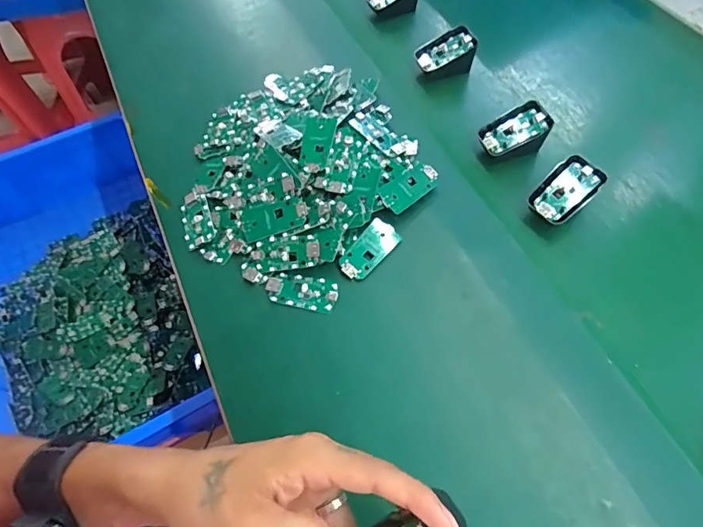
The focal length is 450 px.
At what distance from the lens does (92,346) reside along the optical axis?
764mm

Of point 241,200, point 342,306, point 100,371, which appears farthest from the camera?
point 100,371

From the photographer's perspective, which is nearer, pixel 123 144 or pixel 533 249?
pixel 533 249

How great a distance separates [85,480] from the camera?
254mm

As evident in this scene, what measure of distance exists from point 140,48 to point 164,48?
6.5 centimetres

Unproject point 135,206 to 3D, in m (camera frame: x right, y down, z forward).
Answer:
(-0.446, -0.118, 0.958)

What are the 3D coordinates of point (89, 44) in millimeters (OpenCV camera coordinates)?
(-831, -697, 1503)

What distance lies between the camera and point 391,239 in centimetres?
42.5

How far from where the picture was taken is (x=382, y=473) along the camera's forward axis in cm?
21.7

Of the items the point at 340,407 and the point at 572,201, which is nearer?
the point at 340,407

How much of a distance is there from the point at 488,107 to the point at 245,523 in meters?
0.487

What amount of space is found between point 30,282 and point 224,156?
1.947ft

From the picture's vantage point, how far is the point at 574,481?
30.8cm

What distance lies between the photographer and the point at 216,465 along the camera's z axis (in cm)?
23.2

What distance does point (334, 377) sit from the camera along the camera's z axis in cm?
36.6

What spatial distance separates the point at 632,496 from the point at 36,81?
86.67 inches

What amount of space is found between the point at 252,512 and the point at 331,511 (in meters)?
0.065

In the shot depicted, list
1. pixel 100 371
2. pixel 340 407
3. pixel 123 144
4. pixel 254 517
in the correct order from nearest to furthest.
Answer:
pixel 254 517, pixel 340 407, pixel 100 371, pixel 123 144

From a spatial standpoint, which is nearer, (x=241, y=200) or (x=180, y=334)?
(x=241, y=200)

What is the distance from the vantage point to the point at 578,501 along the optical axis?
30.1 centimetres

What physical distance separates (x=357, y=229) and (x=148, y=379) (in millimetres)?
514

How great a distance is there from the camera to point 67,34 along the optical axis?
1.372 m

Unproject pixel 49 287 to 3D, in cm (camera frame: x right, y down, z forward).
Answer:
(-53.5, 4.3, 82.1)
